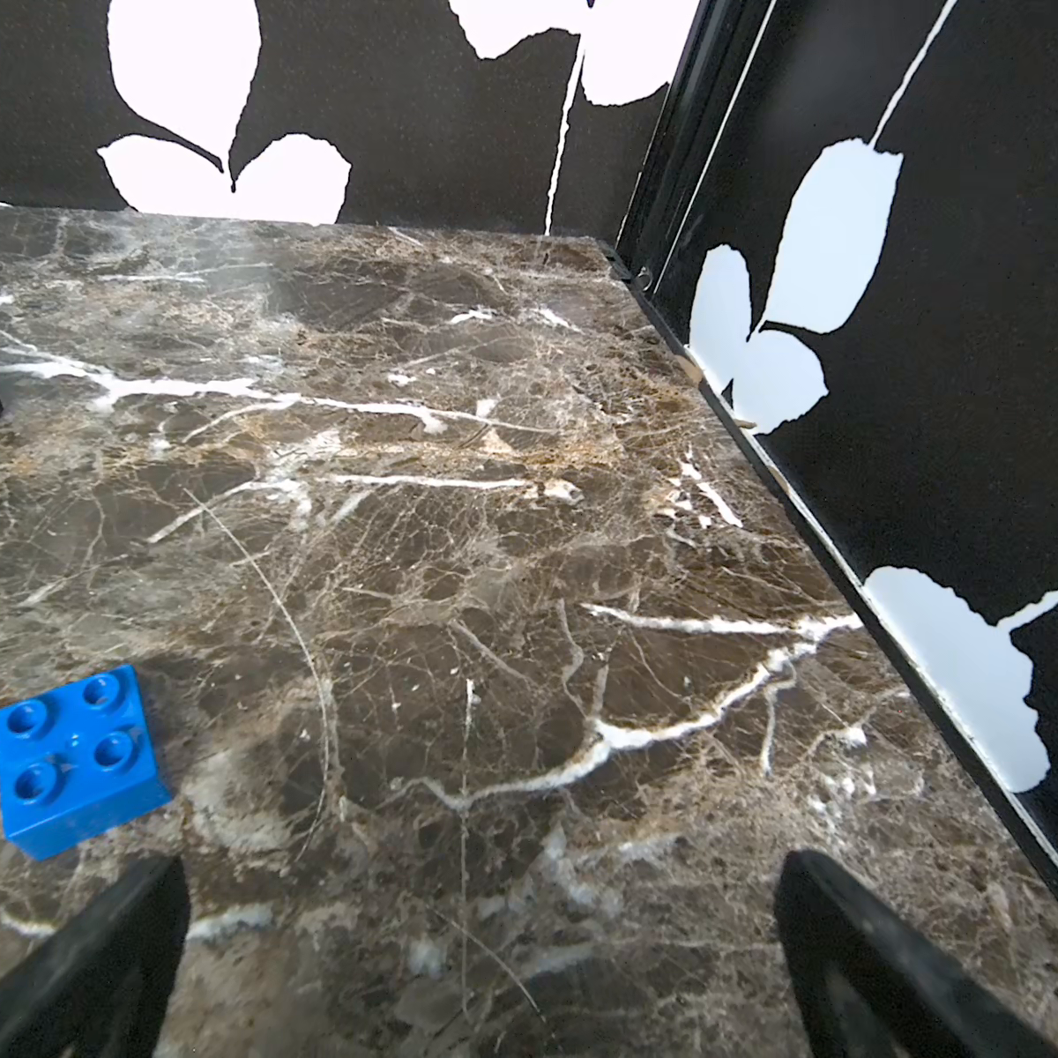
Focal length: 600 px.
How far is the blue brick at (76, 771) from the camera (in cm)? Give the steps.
Actual size ≈ 3.6 cm
Endpoints: (48, 692), (98, 834)
Apparent size = √((98 - 48)² + (834 - 692)²) = 151 px
Depth = focal length × actual size / apparent size = 600 × 3.6 / 151 = 14.3 cm
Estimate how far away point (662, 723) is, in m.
0.202
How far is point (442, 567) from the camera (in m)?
0.224
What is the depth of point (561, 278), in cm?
37.8
